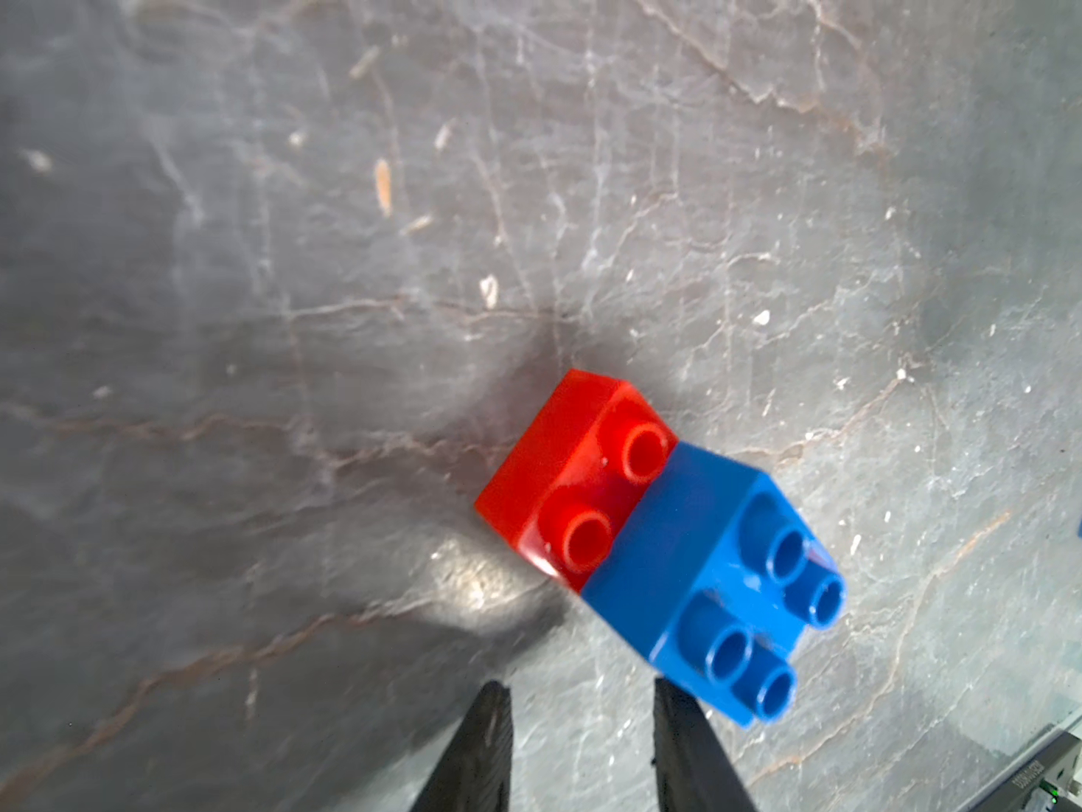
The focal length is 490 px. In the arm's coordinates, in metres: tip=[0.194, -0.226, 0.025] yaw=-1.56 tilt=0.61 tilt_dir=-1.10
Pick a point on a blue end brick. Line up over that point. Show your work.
Blue end brick: at (713, 582)
Spot straight below the gripper: (543, 666)
Error right in the image ≈ 0.014 m
Error up in the image ≈ 0.029 m
Image right, in the arm's axes = (cos(yaw), sin(yaw)) = (cos(-1.56), sin(-1.56)) = (0.011, -1.000)
Image up, in the arm's axes = (-sin(yaw), cos(yaw)) = (1.000, 0.011)
Move = error right × image right + error up × image up = 0.014 × (0.011, -1.000) + 0.029 × (1.000, 0.011) = (0.029, -0.014) m
Goal = tip + move = (0.194, -0.226) + (0.029, -0.014) = (0.223, -0.240) m
Distance to move = √(0.029² + (-0.014)²) = 0.032 m
Already lined up (within 0.02 m)? 0.032 ≥ 0.02, so no
